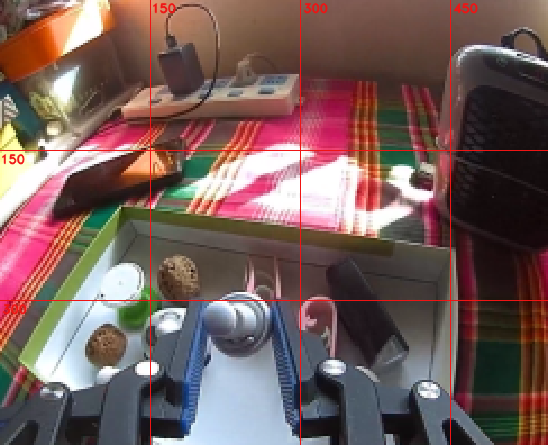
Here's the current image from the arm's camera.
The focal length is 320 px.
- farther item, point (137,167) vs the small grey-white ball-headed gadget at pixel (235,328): Point (137,167).
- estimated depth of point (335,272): 7 in.
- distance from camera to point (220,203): 11 in.
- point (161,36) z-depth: 19 in.
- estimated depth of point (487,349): 6 in.
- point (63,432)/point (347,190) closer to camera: Point (63,432).
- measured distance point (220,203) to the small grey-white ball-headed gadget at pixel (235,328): 7 in.
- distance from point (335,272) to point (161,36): 21 in.
